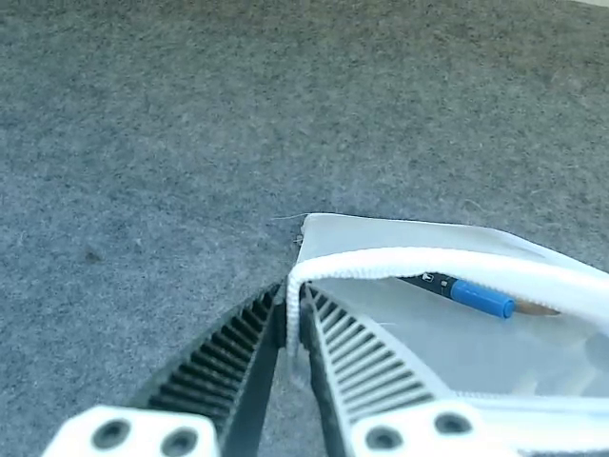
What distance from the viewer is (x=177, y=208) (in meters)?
0.287

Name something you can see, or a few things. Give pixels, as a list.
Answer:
- blue pen (481,298)

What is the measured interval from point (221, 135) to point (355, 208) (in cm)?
10.8

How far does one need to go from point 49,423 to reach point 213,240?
140 millimetres

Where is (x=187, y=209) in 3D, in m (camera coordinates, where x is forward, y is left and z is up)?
(0.287, 0.082, 0.007)

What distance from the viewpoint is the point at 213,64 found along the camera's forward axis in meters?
0.320

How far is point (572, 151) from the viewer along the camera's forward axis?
0.305m

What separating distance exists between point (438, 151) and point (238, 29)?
0.579ft

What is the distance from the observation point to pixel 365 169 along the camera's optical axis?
0.298 meters

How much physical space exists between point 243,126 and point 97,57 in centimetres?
12.3

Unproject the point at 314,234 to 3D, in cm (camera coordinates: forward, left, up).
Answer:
(27.0, -0.2, -0.9)

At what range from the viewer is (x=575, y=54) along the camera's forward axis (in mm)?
329

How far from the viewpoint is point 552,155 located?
0.998 feet

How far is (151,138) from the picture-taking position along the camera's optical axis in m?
0.301

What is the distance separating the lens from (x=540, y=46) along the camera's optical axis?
33.0 cm
